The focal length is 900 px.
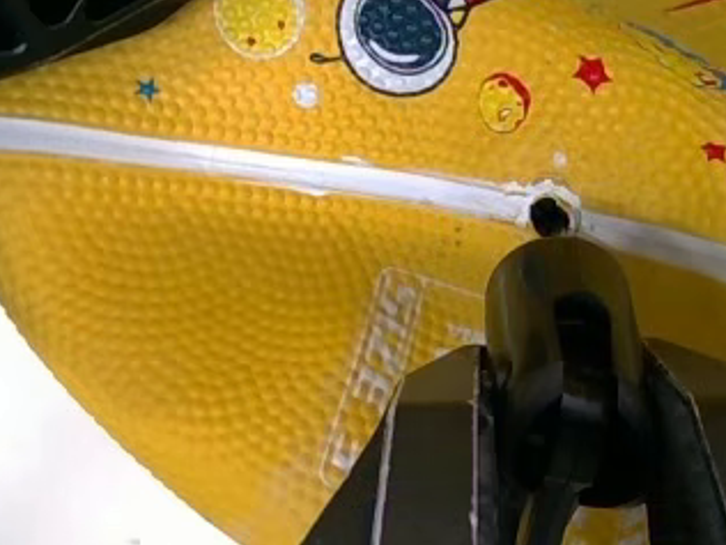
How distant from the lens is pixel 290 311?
132mm

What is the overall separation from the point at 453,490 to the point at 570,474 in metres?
0.019

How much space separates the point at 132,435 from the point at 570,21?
0.084 metres

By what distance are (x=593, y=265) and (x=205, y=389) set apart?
0.062 metres

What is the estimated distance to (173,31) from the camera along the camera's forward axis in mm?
129

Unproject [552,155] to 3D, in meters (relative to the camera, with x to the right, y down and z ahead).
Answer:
(0.025, -0.015, 0.116)

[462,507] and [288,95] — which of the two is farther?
[288,95]

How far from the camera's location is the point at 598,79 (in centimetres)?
10.9

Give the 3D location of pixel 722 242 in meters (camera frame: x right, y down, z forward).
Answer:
(0.043, -0.004, 0.104)

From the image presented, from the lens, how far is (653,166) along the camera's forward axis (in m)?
0.108

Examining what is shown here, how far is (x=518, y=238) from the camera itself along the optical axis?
12.0 centimetres

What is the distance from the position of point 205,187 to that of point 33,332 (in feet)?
0.110

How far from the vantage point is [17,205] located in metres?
0.137

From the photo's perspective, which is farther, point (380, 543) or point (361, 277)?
point (361, 277)

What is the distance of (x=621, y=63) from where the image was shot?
0.107 meters

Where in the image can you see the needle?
(561, 327)

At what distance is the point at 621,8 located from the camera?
3.74 inches

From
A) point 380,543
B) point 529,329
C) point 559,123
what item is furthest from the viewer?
point 559,123
